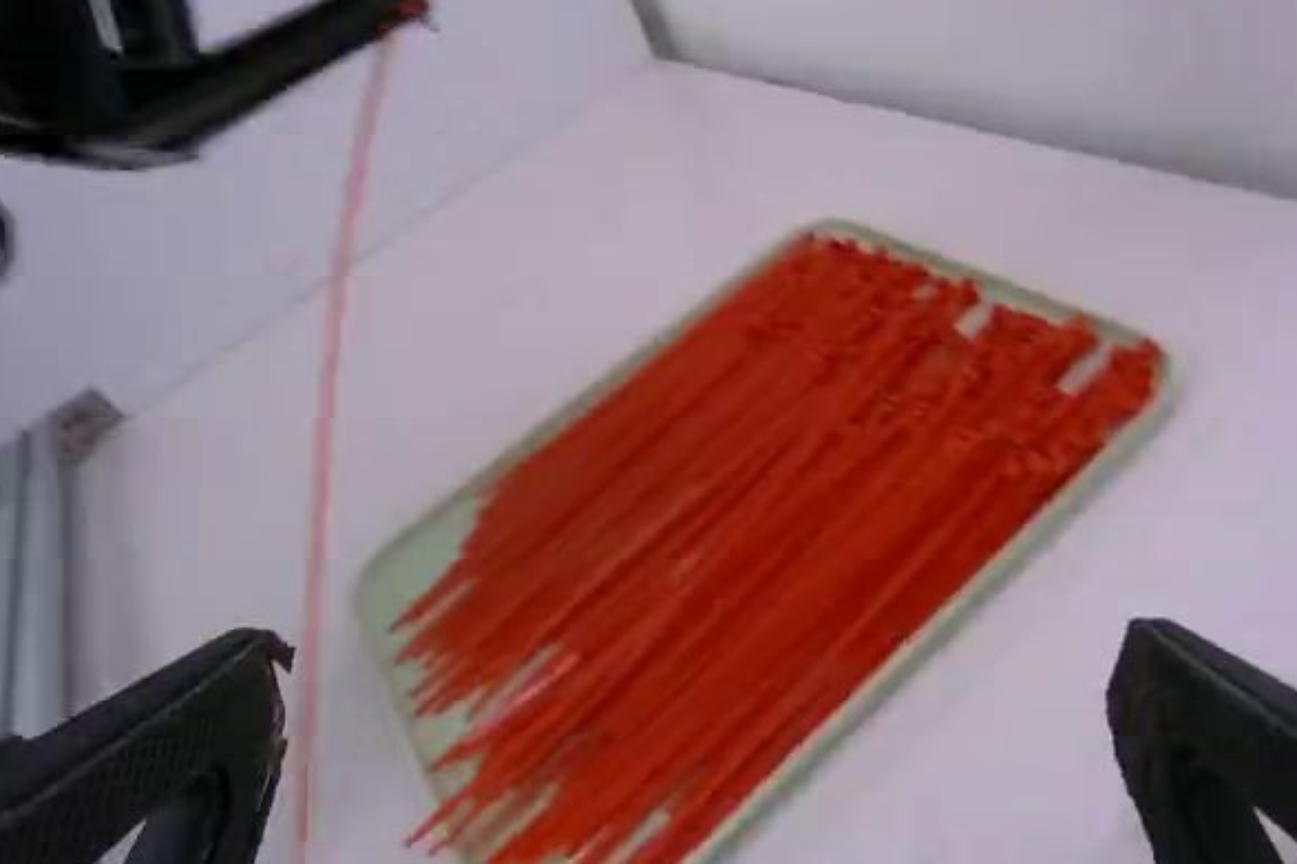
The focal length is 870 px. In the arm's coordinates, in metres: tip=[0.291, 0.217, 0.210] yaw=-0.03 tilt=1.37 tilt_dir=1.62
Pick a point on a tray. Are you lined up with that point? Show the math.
Tray: at (416, 557)
Going straight down, the gripper lands: below the picture
Offset right in the picture ~ -0.259 m
Offset up in the picture ~ 0.259 m
Picture right, in the arm's axes = (cos(yaw), sin(yaw)) = (cos(-0.03), sin(-0.03)) = (1.000, -0.030)
Picture up, in the arm's axes = (-sin(yaw), cos(yaw)) = (0.030, 1.000)
Move = offset right * picture right + offset up * picture up = -0.259 * (1.000, -0.030) + 0.259 * (0.030, 1.000) = (-0.251, 0.267) m
Goal = tip + move = (0.291, 0.217) + (-0.251, 0.267) = (0.040, 0.484) m
Length of the move = sqrt((-0.251)**2 + 0.267**2) = 0.366 m
Lined up (within 0.02 m)? 0.366 >= 0.02, so no
